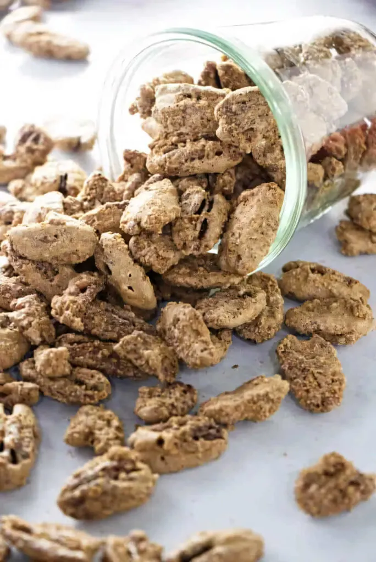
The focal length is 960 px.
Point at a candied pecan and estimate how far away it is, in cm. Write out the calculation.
Location: (95, 311)
Endpoints: (54, 297), (153, 332)
Size in the image = √((153 - 54)² + (332 - 297)²) = 105 px
True size ≈ 3.6 cm
Depth = focal length · true size / size in the image = 960 · 3.6 / 105 = 32.9 cm
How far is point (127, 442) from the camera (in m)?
0.31
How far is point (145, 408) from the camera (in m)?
0.31
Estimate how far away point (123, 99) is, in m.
0.39
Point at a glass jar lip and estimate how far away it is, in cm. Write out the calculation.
Location: (265, 88)
Endpoints: (128, 46), (305, 178)
Size in the image = √((305 - 128)² + (178 - 46)²) = 221 px
True size ≈ 7.6 cm
Depth = focal length · true size / size in the image = 960 · 7.6 / 221 = 33.0 cm
